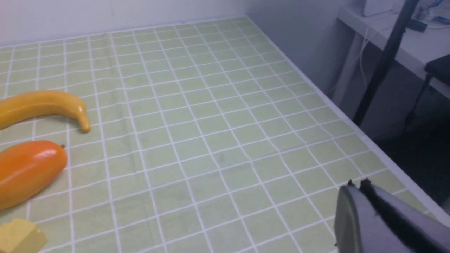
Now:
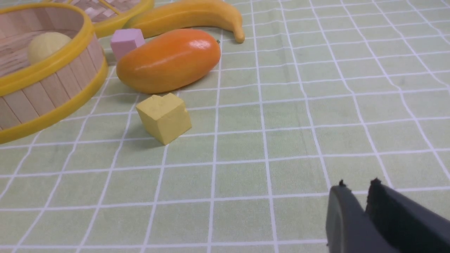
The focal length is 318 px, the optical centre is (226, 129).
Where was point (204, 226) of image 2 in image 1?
out of view
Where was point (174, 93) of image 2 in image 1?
[24, 206]
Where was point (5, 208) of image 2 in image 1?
out of view
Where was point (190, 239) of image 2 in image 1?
out of view
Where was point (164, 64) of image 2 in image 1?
[9, 183]
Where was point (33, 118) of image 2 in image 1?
out of view
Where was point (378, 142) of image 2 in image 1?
[205, 220]
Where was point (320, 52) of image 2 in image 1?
[160, 135]
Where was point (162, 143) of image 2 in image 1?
out of view
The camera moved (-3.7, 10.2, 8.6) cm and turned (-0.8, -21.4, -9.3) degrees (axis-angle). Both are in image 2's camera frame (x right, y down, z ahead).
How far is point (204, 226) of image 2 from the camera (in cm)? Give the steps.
In image 1: out of view, so can't triangulate
Depth ≈ 25.0 cm
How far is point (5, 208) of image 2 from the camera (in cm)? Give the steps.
In image 1: out of view, so can't triangulate
Depth ≈ 28.2 cm
